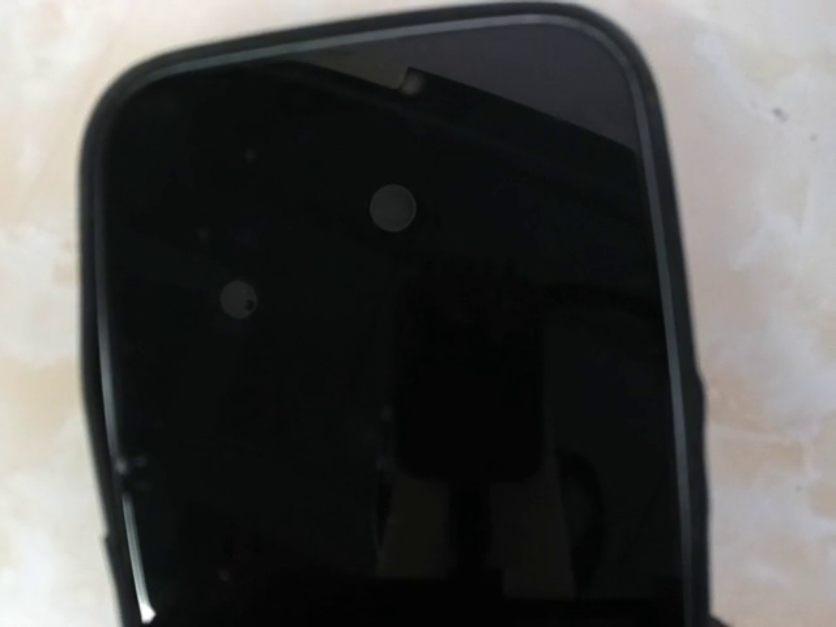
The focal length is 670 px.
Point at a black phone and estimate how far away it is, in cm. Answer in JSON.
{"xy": [393, 388], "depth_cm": 9.8}
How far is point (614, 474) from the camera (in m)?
0.10
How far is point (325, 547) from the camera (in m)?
0.10
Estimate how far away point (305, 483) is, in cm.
9.8
